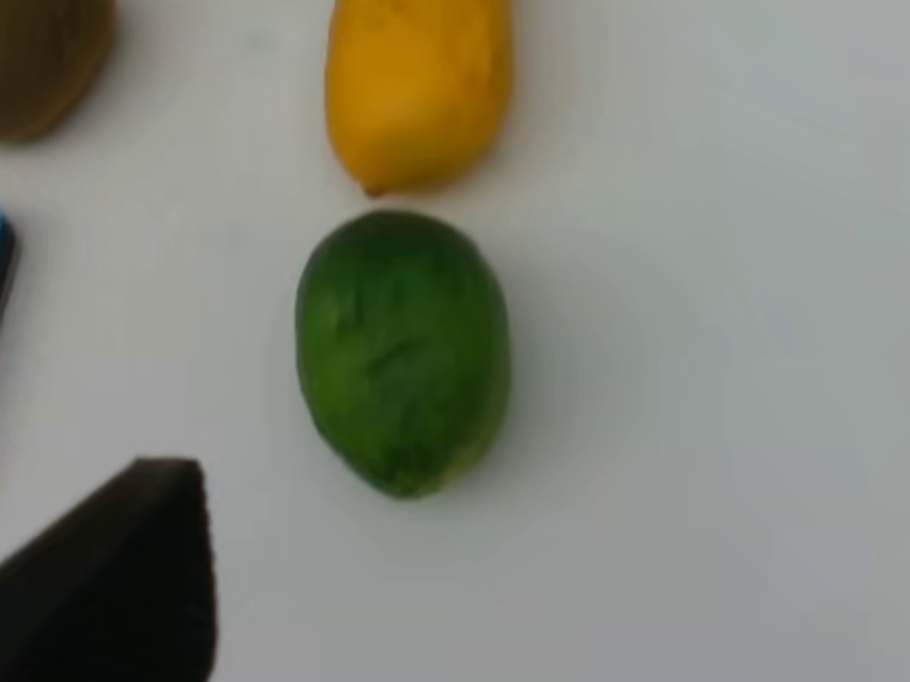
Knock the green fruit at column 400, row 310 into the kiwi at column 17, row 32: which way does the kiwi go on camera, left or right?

left

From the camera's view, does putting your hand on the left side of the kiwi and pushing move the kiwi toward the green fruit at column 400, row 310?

yes

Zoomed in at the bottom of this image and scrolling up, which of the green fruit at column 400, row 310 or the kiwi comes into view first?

the green fruit

